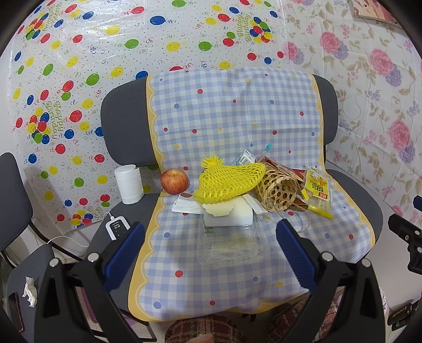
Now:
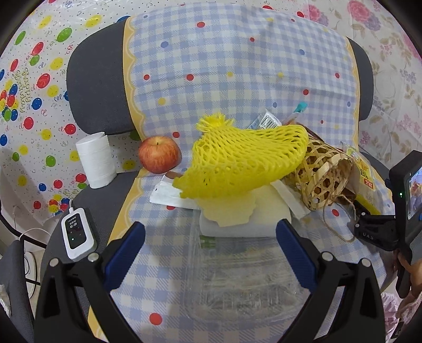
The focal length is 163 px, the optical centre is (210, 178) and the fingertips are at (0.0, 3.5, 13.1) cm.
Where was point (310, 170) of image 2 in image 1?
[265, 187]
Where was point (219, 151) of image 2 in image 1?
[213, 180]
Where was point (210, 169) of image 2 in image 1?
[208, 189]
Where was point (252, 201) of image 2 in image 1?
[231, 205]
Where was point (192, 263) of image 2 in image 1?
[200, 241]
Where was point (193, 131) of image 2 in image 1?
[197, 166]
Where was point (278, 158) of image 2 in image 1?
[245, 183]
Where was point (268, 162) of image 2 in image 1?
[239, 185]
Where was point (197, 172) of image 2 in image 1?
[202, 192]
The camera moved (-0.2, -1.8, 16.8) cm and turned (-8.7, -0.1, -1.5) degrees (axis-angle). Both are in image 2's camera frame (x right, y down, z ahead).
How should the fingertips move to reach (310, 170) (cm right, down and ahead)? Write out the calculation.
Match in image 1: (265, 187)
Lens distortion: too large to triangulate
Depth by eye ≈ 17.1 cm
Right of the camera ≈ 12.2 cm
Down from the camera ≈ -1.0 cm
From the fingertips = (right, down, depth) - fingertips = (12.2, -1.0, 17.1) - (0.0, 3.5, 13.1) = (12.2, -4.5, 4.0) cm
Would the fingertips close on that exact spot? no
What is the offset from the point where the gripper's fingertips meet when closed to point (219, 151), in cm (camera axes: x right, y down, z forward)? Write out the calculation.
Match in image 1: (213, 180)
Lens distortion: small
Corrected for the turn = (213, 180) rotated by (8.7, 0.1, 1.5) degrees = (214, 155)
Shift in x = 214 - 219 = -5 px, too small to triangulate
Depth by eye ≈ 17.5 cm
Right of the camera = (x - centre x) * depth / focal length = (219 - 210) * 17.5 / 163 = 1.0 cm
Down from the camera = (y - centre y) * depth / focal length = (151 - 178) * 17.5 / 163 = -2.9 cm
From the fingertips = (right, down, depth) - fingertips = (1.0, -2.9, 17.5) - (0.0, 3.5, 13.1) = (1.0, -6.4, 4.4) cm
Would the fingertips close on that exact spot? no
